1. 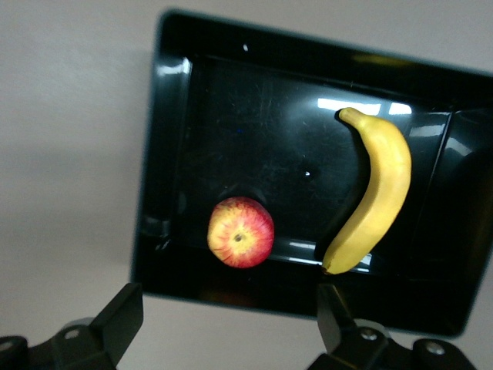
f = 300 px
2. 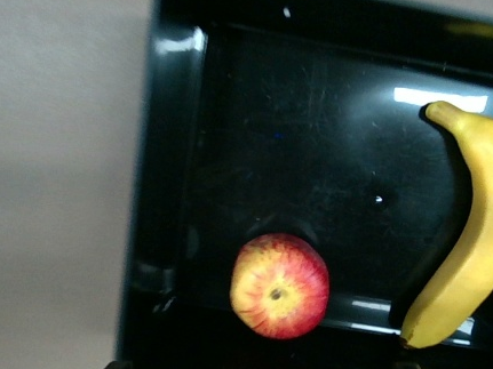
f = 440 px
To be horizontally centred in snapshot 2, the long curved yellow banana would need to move left.
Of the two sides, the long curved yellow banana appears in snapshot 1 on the right.
